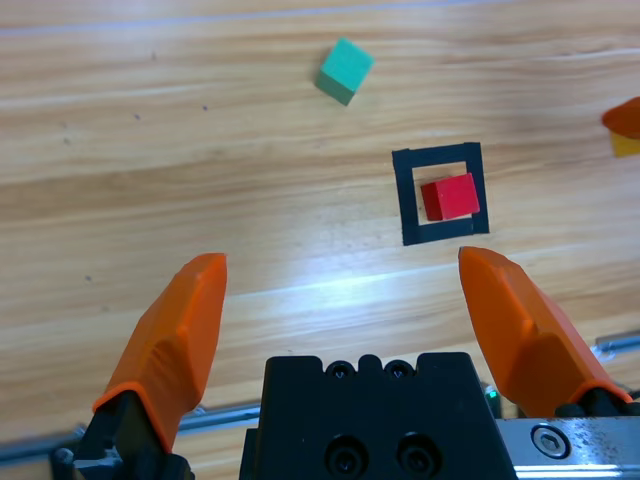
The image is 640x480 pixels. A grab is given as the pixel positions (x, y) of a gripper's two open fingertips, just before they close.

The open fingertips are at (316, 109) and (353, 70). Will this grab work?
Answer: No

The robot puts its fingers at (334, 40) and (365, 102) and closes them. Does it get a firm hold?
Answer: Yes

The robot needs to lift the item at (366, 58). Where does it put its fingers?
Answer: [[316, 60], [367, 94]]

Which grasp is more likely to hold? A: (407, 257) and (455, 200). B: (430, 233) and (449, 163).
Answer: B

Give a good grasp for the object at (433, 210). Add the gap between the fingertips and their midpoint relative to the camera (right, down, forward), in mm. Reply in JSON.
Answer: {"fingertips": [[434, 171], [454, 226]], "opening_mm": 63, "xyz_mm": [135, -47, 422]}

